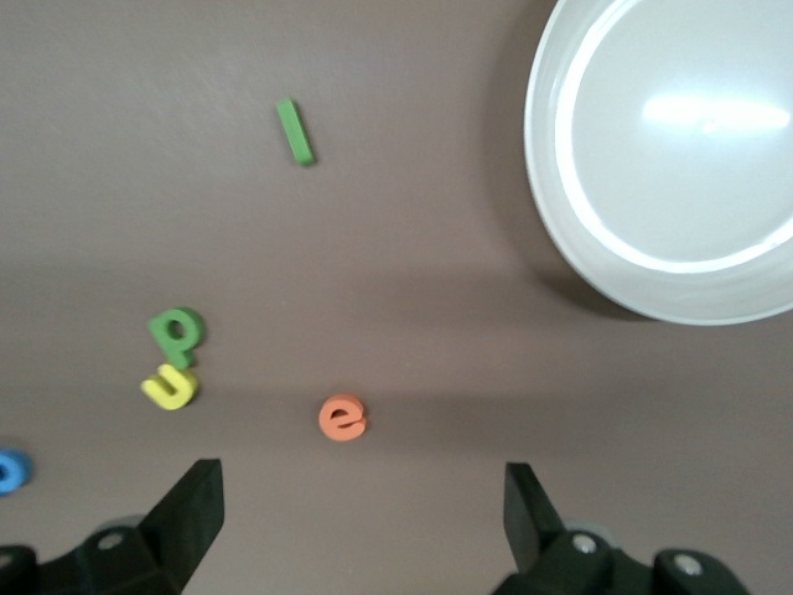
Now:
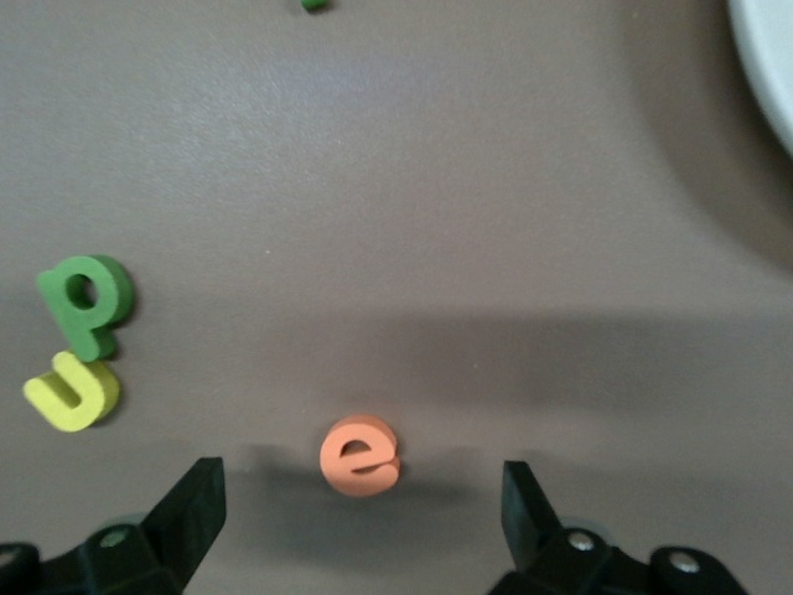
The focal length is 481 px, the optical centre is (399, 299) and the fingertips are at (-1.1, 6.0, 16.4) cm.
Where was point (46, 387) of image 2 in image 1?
[155, 384]
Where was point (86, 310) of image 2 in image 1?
[177, 340]
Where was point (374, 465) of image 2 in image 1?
[350, 422]
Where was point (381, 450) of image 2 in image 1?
[353, 414]
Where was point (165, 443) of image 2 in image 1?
[227, 414]
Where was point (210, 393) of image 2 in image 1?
[251, 384]
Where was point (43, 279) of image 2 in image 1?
[152, 323]
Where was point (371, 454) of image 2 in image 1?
[348, 416]
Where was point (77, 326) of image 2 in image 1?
[173, 349]
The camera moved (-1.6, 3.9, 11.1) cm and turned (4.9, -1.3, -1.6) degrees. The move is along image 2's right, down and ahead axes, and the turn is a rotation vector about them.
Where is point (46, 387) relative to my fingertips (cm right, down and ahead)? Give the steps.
Same point in image 1: (155, 384)
Lens distortion: small
Without the rotation = (155, 384) rotated by (-4.9, 1.3, 1.6) degrees = (161, 419)
Disparity in x = 161 - 46 = 115 px
Pixels from centre = 161 - 399 = -238 px
Depth = (focal length * move right - pixels from centre * move ahead) / disparity = (481 * (-1.6) - (-238) * 11.1) / 115 = (-769.6 - (-2641.8)) / 115 = 1872.2 / 115 = 16.3 cm
Right of the camera = (x - centre x) * depth / focal length = (46 - 399) * 16.3 / 481 = -12.0 cm
Down from the camera = (y - centre y) * depth / focal length = (387 - 299) * 16.3 / 481 = 3.0 cm
From the fingertips = (right, down, depth) - fingertips = (-12.0, 3.0, 16.3) - (-1.1, 6.0, 16.4) = (-10.9, -3.0, -0.1) cm
Would closing now pinch that exact spot? no
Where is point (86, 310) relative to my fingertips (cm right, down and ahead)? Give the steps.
Same point in image 1: (177, 340)
Lens distortion: small
Without the rotation = (177, 340) rotated by (-4.9, 1.3, 1.6) degrees = (186, 375)
Disparity in x = 186 - 86 = 100 px
Pixels from centre = 186 - 399 = -213 px
Depth = (focal length * move right - pixels from centre * move ahead) / disparity = (481 * (-1.6) - (-213) * 11.1) / 100 = (-769.6 - (-2364.3)) / 100 = 1594.7 / 100 = 15.9 cm
Right of the camera ~ -10.5 cm
Down from the camera ~ 0.4 cm
From the fingertips = (right, down, depth) - fingertips = (-10.5, 0.4, 15.9) - (-1.1, 6.0, 16.4) = (-9.4, -5.6, -0.5) cm
Would closing now pinch that exact spot? no
